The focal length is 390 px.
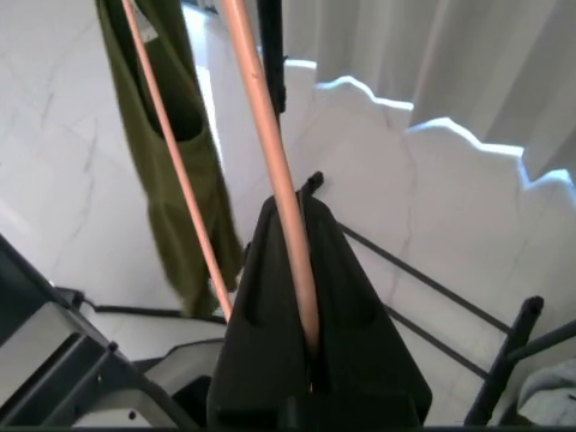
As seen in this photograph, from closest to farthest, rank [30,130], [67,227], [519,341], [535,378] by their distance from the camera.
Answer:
[535,378] → [519,341] → [67,227] → [30,130]

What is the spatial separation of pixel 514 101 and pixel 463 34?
259mm

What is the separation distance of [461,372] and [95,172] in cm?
133.0

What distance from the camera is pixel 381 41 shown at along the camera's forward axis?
134.9 cm

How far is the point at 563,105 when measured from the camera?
1.137m

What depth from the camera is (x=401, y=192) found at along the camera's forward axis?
1.313 metres

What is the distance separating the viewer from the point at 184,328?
3.539ft

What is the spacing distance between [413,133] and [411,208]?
32.2 cm

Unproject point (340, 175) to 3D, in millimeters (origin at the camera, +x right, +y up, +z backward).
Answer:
(175, 139, -1357)

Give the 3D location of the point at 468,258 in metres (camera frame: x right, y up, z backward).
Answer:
(0.529, -0.126, -1.186)

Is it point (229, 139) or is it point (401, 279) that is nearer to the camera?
point (401, 279)

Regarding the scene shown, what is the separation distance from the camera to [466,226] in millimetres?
1242

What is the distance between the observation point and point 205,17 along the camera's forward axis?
1.847 metres

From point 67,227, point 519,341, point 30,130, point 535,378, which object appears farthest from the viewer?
point 30,130

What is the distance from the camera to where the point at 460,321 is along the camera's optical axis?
1084mm

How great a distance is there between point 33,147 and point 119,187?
45.1 centimetres

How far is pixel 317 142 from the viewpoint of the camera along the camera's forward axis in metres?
1.440

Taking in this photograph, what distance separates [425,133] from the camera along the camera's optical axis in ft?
4.728

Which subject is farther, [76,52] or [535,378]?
[76,52]

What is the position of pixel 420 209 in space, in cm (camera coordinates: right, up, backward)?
(41.9, 2.1, -127.8)

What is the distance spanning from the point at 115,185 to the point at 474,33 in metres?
1.237

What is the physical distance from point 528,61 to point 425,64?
10.99 inches
